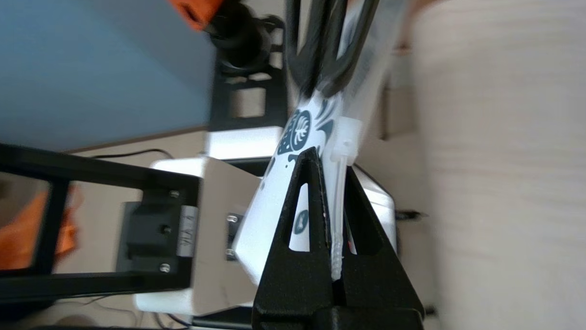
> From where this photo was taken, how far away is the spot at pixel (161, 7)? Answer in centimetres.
Roughly 77.5 centimetres.
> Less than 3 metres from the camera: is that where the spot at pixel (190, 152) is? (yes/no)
Yes
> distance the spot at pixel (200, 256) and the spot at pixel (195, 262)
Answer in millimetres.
Roughly 8 millimetres.
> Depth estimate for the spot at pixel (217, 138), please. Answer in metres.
It's about 0.564 metres away.
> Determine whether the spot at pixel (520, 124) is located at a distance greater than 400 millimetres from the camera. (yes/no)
No
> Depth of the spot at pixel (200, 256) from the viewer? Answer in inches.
It's about 10.4 inches away.
